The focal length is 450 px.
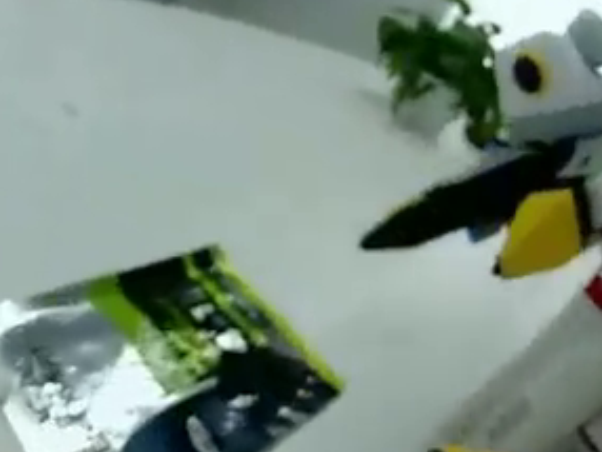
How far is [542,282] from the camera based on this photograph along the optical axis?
60.5cm

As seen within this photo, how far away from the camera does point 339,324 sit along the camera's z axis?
0.925ft

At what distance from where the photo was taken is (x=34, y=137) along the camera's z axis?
0.924ft

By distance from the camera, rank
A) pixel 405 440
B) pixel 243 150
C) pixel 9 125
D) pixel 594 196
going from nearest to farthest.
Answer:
pixel 594 196
pixel 405 440
pixel 9 125
pixel 243 150

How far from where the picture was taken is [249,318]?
241mm

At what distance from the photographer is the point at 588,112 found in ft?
0.666

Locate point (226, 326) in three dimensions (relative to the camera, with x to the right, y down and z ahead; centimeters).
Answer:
(-3.8, 5.3, 22.7)

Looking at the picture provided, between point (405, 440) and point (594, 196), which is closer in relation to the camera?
point (594, 196)

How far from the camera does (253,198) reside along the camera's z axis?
0.358 meters

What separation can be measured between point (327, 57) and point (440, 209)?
1193mm

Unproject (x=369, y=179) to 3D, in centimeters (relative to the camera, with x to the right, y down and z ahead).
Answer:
(8.4, -5.6, 54.0)

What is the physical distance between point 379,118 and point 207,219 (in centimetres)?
67.5

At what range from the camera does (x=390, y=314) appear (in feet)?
1.055

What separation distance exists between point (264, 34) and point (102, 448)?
3.970 feet

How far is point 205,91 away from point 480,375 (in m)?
0.437

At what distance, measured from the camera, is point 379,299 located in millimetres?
330

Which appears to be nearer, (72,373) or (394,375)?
(72,373)

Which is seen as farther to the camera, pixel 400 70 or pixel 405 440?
pixel 400 70

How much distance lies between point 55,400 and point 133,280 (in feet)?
0.269

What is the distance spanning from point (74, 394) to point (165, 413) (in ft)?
0.127

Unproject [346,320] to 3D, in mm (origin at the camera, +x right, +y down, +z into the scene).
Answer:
(31, 61, 288)

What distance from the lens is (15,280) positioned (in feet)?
0.594

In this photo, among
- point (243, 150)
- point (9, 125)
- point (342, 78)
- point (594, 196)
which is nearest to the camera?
point (594, 196)
